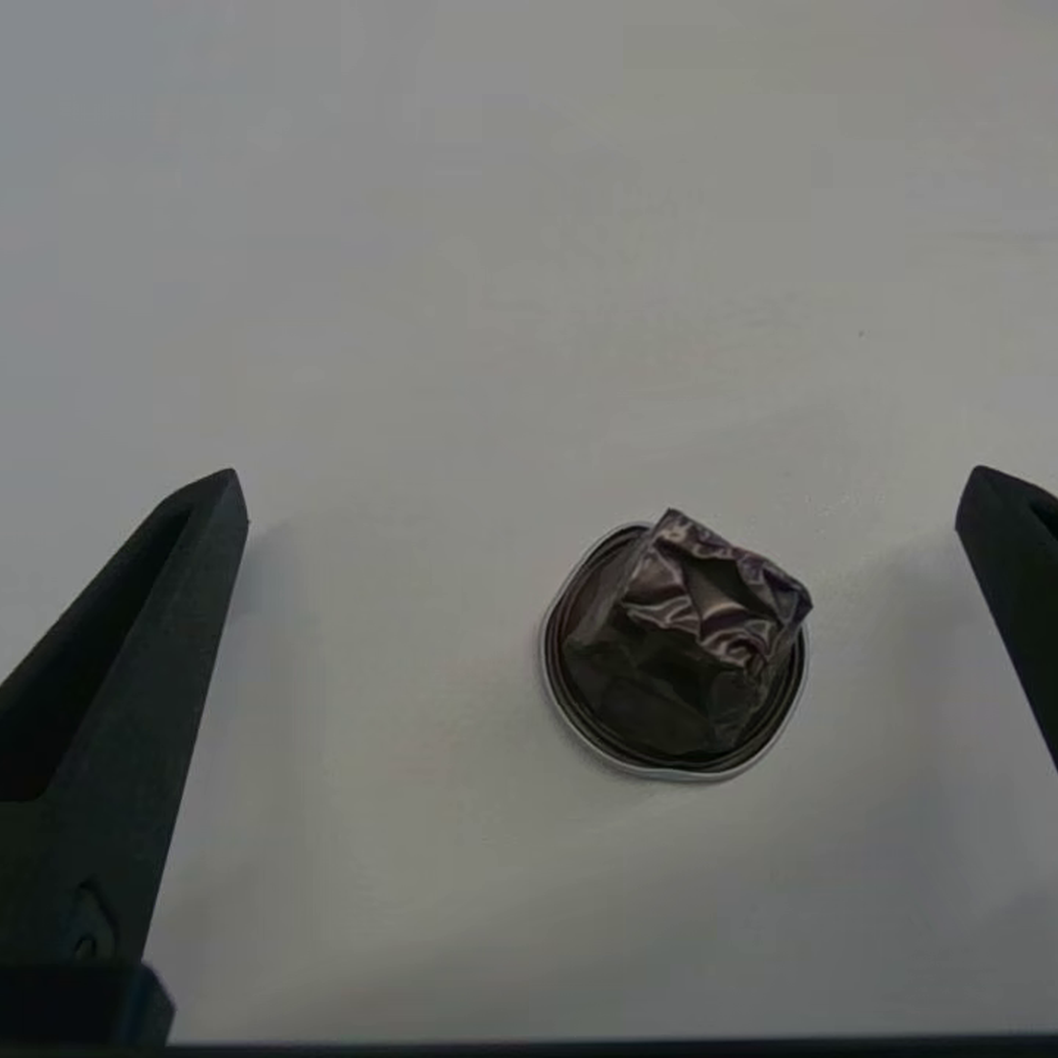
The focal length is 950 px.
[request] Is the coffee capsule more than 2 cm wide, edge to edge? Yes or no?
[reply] yes
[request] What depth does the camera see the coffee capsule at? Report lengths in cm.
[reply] about 10.6 cm
